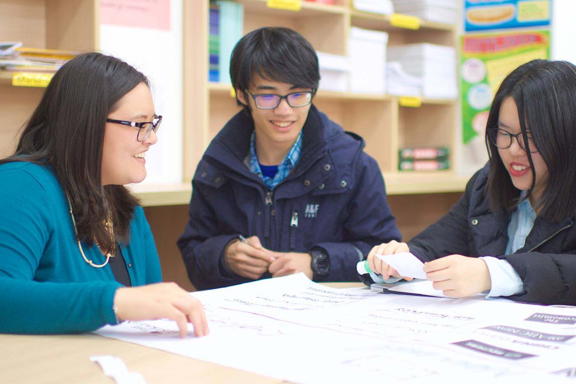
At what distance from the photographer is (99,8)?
7.14 ft

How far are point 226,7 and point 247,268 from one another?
1344 mm

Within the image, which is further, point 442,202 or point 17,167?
point 442,202

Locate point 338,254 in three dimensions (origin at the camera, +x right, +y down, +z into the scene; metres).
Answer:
(0.13, 0.16, 1.71)

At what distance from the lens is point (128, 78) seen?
49.6 inches

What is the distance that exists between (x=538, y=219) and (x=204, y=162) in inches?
37.6

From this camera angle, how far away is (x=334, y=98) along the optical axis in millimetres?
3271

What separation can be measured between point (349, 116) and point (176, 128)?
1137 mm

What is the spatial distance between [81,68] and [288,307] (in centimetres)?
58

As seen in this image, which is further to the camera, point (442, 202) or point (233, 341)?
point (442, 202)

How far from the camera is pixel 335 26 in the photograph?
3.08 m

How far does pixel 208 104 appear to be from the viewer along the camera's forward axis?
2.70m

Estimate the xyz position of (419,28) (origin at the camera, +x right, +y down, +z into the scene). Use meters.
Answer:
(0.75, -0.93, 3.70)

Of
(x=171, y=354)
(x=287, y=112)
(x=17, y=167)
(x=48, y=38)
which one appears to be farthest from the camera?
(x=48, y=38)

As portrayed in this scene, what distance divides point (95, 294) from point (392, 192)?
1.93 meters

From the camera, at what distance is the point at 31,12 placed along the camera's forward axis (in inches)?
91.9

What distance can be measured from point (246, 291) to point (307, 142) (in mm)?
706

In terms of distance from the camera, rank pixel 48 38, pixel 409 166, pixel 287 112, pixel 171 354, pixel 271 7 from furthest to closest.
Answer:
pixel 409 166, pixel 271 7, pixel 48 38, pixel 287 112, pixel 171 354

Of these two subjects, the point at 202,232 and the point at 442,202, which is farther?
the point at 442,202

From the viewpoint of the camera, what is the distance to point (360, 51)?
125 inches

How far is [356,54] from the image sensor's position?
315 cm

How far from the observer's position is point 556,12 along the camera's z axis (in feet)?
10.8

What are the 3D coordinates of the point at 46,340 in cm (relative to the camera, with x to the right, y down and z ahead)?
(-34, 21, 93)
